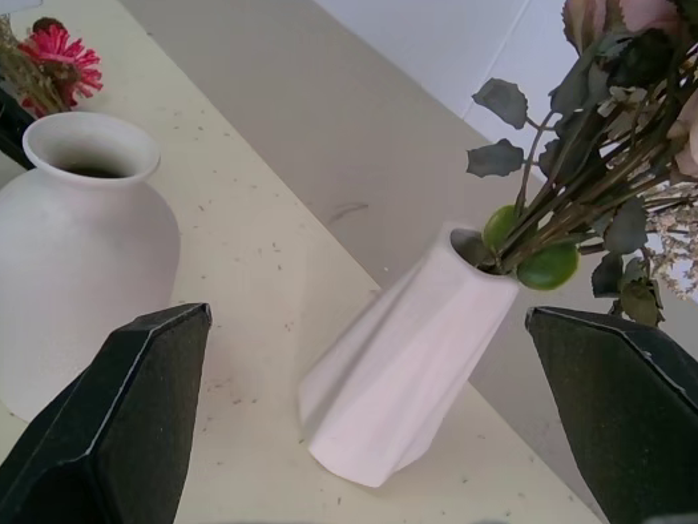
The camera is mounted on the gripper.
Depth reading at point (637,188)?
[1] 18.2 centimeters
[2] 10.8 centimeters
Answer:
1
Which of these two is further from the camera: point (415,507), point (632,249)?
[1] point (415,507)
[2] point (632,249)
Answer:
1
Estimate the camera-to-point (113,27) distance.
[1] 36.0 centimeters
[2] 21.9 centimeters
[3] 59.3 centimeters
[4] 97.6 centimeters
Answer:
3
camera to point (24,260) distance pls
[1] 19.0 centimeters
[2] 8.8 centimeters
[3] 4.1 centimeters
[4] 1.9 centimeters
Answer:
1
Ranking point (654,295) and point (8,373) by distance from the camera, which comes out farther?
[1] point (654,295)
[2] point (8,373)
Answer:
2
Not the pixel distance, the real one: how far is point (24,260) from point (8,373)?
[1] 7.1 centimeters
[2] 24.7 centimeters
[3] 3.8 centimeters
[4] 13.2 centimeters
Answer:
1
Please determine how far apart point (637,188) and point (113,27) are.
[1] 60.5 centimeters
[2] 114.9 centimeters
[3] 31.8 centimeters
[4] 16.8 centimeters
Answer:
1
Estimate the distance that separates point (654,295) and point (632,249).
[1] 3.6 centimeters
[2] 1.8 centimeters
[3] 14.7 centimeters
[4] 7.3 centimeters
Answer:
2
